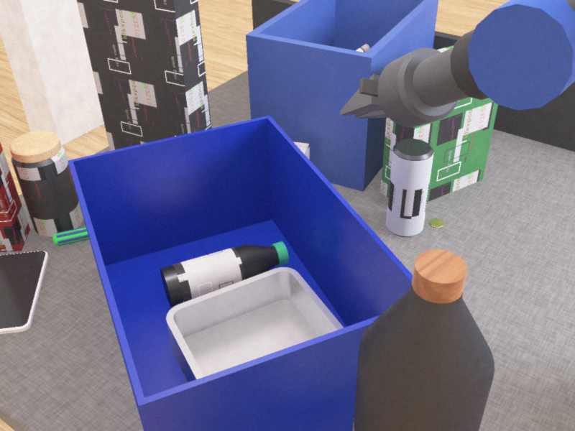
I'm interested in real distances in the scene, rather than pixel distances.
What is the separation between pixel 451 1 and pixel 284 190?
358.4 cm

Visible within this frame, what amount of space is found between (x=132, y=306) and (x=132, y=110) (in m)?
0.355

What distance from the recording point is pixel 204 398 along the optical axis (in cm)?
48.2

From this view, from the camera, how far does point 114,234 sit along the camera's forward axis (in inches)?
32.08

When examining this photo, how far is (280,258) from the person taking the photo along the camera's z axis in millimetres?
795

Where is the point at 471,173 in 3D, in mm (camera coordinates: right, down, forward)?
(285, -65, 963)

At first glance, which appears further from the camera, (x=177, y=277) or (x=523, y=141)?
(x=523, y=141)

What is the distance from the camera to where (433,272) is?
0.358 meters

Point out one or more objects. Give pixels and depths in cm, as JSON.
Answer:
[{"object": "bottle", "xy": [219, 270], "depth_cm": 76.0}]

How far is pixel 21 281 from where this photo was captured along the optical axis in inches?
31.81

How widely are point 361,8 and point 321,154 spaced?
0.321m

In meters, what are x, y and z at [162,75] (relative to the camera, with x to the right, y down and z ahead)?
(-0.185, -0.206, 0.914)

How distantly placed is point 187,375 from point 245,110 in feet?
2.127

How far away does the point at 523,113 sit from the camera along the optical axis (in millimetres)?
1070

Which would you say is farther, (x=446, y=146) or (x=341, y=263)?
(x=446, y=146)

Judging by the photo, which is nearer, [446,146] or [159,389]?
[159,389]

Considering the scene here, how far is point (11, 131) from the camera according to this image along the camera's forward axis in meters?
2.720

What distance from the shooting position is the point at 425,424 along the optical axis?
383mm
